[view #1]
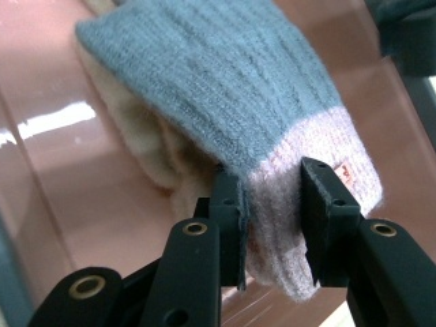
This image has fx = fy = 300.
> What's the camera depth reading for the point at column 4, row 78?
152 mm
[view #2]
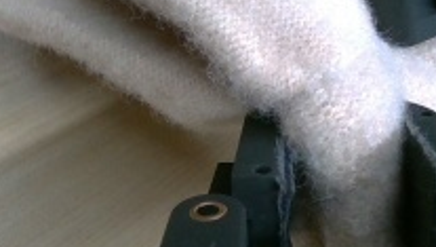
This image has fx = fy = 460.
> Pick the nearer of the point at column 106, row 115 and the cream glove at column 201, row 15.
the cream glove at column 201, row 15
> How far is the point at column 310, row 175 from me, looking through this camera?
86 mm
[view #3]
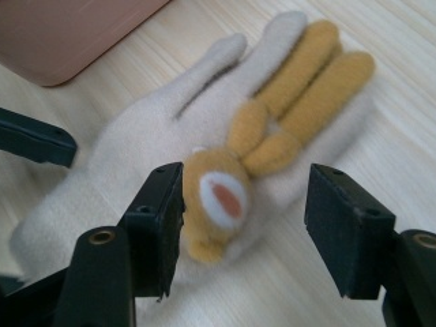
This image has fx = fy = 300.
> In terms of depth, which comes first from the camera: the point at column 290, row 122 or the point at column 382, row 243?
the point at column 382, row 243
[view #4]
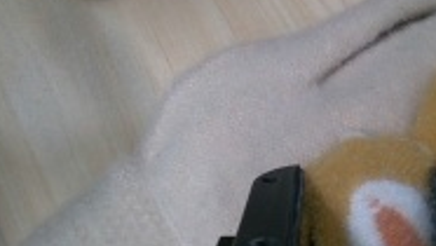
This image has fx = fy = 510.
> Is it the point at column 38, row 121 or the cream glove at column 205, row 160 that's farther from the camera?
the point at column 38, row 121
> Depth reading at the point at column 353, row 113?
104 mm
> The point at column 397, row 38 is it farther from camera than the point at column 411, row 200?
yes
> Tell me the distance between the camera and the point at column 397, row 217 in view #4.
78 mm
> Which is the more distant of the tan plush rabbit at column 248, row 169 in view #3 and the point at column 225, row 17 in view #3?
the point at column 225, row 17 in view #3
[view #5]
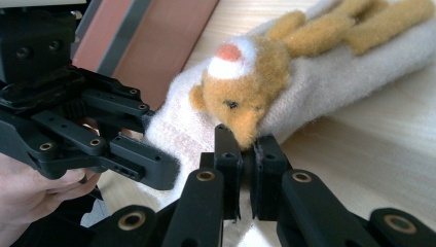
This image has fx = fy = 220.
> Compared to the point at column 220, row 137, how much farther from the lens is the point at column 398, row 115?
42 mm
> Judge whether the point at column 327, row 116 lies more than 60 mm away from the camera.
yes
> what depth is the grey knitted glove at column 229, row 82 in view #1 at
99 mm
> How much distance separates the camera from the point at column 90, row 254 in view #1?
150 mm
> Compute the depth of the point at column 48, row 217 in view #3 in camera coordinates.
145 mm
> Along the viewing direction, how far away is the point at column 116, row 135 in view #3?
154 mm
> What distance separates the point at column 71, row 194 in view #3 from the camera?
147 mm
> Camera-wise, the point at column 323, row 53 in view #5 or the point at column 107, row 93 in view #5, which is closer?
the point at column 323, row 53 in view #5
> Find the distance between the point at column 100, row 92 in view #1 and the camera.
166 mm
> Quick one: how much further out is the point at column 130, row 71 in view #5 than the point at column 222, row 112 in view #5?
139 mm
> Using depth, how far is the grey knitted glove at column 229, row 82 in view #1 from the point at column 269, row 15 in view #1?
65 mm
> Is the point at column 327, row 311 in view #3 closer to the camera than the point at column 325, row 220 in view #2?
no
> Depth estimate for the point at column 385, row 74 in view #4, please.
108 mm
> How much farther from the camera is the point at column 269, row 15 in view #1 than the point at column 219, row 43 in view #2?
57 mm
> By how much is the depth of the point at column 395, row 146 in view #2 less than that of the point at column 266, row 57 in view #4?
37 mm
